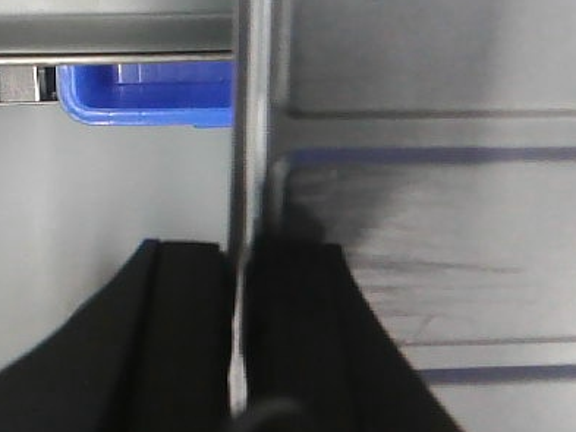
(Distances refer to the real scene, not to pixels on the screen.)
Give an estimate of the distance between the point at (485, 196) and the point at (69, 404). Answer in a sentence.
It's about 9.1 centimetres.
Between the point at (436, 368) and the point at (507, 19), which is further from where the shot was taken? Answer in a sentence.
I'd go with the point at (436, 368).
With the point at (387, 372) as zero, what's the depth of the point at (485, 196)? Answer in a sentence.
The point at (485, 196) is 5.3 centimetres farther back.
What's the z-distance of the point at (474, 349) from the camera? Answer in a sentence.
I'd estimate 14.8 centimetres.
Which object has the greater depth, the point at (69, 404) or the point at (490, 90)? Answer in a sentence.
The point at (490, 90) is further.
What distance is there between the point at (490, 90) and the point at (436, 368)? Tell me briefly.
approx 5.5 centimetres
